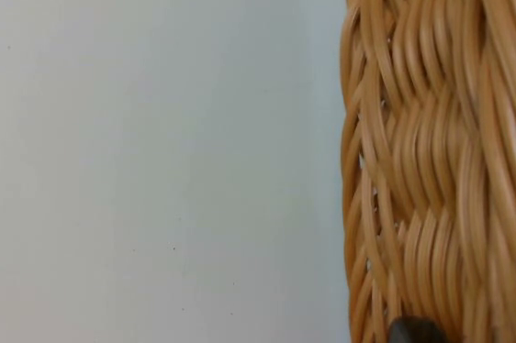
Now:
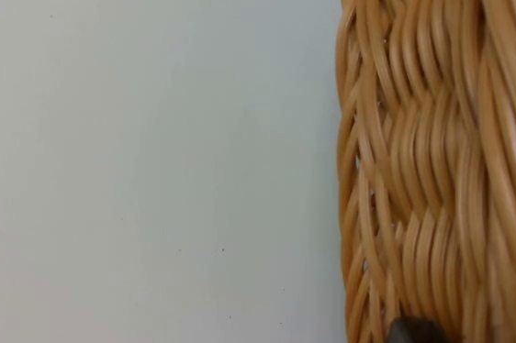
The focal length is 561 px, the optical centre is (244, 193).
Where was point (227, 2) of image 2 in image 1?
[175, 32]
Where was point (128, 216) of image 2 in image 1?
[89, 224]
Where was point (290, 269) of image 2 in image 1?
[243, 267]
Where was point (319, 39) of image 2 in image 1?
[263, 61]
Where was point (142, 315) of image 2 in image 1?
[105, 311]
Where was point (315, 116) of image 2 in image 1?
[262, 129]
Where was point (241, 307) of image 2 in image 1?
[198, 303]
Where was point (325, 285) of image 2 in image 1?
[277, 282]
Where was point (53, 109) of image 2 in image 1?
[18, 132]
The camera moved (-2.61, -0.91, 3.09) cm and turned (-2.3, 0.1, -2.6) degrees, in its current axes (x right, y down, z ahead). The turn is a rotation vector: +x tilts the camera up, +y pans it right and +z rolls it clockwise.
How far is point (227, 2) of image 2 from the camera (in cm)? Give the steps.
In image 1: (175, 32)
Lens distortion: small
With the camera's turn undone = (175, 32) rotated by (2.3, -0.1, 2.6) degrees = (181, 4)
Disparity in x = 181 − 227 = -46 px
Pixels from centre = 181 − 244 = -63 px
Depth = (focal length × move right − pixels from centre × move ahead) / disparity = (561 × (-2.61) − (-63) × 3.09) / (-46) = (-1464.21 − (-194.67)) / (-46) = -1269.54 / (-46) = 27.6 cm
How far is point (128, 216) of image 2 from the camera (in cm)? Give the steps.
In image 1: (89, 224)
Lens distortion: small
With the camera's turn undone = (89, 224) rotated by (2.3, -0.1, 2.6) degrees = (87, 194)
Disparity in x = 87 − 128 = -41 px
Pixels from centre = 87 − 244 = -157 px
Depth = (focal length × move right − pixels from centre × move ahead) / disparity = (561 × (-2.61) − (-157) × 3.09) / (-41) = (-1464.21 − (-485.13)) / (-41) = -979.08 / (-41) = 23.9 cm
